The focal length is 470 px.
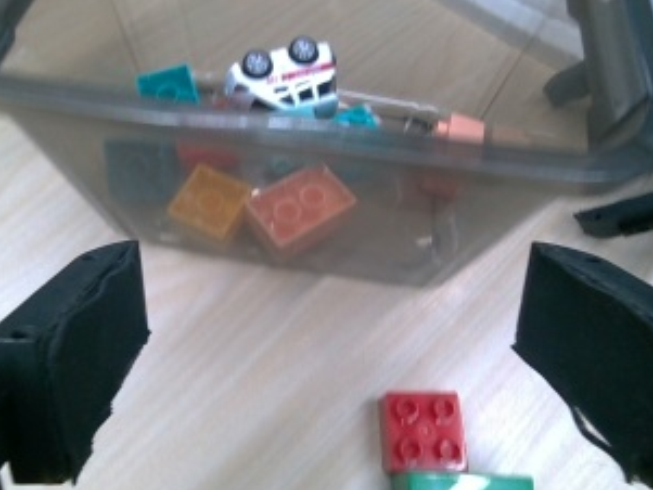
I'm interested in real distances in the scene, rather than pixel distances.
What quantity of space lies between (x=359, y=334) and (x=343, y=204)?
0.284 feet

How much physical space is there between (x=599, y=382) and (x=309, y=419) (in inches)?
6.28

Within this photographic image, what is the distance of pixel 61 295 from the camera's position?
71 millimetres

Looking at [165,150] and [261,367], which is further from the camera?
[261,367]

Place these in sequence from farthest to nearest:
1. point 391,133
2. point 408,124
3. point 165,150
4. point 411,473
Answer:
point 408,124 > point 411,473 > point 165,150 > point 391,133

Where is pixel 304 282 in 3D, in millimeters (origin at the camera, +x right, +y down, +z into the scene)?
(-12, 20, 249)

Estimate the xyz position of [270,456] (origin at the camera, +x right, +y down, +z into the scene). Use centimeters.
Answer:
(-2.6, 9.5, 20.9)

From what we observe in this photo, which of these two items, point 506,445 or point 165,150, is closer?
point 165,150

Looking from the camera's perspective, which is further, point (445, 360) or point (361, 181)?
point (445, 360)

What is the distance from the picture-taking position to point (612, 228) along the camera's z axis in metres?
0.260

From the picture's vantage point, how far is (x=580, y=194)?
13.5 centimetres

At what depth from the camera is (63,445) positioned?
0.064 metres

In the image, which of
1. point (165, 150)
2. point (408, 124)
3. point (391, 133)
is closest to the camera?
point (391, 133)

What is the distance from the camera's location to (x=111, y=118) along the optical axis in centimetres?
12.9

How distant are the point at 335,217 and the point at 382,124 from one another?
13.1cm

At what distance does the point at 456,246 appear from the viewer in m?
0.200

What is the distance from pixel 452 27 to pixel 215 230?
0.246 meters

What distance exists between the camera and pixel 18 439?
0.207ft

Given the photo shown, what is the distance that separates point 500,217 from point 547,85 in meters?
0.087

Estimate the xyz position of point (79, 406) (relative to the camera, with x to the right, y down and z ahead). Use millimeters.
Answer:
(-37, 24, 68)

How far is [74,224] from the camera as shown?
253 millimetres

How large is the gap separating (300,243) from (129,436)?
118 millimetres

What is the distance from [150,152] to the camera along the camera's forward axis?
0.523ft
